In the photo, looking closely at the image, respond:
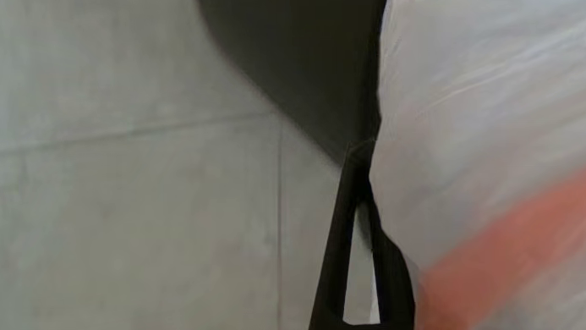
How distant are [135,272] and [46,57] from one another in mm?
176

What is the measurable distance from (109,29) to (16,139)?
92 mm

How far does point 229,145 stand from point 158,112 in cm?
6.0

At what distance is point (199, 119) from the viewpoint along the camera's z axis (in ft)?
1.363

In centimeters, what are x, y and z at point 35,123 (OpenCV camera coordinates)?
(-16.4, -2.7, 37.1)

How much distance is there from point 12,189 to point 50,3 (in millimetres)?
125

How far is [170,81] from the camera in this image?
395 millimetres

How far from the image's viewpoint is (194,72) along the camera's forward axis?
400mm

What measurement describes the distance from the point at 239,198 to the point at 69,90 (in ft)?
0.495

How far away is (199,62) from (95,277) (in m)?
0.182

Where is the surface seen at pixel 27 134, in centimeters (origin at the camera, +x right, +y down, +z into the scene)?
(-17.0, -2.0, 37.2)

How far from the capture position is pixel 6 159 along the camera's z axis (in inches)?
14.67

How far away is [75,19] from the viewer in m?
0.357

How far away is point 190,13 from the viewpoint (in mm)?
384

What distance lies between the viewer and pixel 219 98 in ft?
1.362

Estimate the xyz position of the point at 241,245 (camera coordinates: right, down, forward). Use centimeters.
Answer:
(-4.3, 6.9, 47.5)

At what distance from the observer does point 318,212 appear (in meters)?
0.497

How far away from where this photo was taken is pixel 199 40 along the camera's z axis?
1.289 feet
